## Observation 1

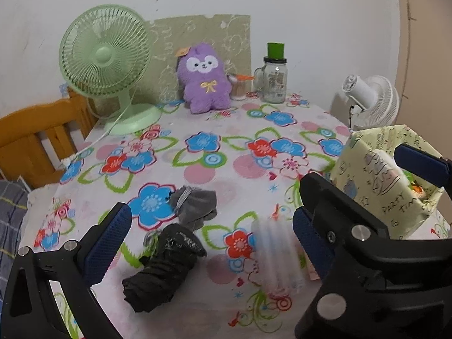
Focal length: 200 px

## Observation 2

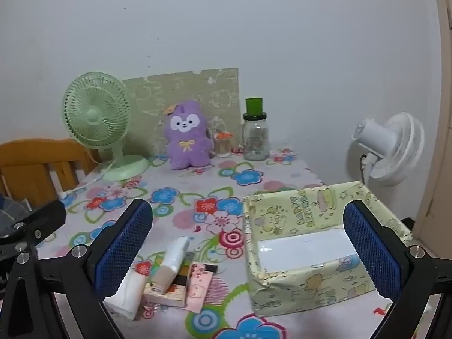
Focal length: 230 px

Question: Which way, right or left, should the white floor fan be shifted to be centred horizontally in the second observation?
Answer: left

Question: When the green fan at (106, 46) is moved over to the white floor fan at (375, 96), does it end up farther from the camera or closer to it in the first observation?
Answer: farther

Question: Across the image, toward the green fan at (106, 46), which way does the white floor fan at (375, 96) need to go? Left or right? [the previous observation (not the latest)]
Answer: left

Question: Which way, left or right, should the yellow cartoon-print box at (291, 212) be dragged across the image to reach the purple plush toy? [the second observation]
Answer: left

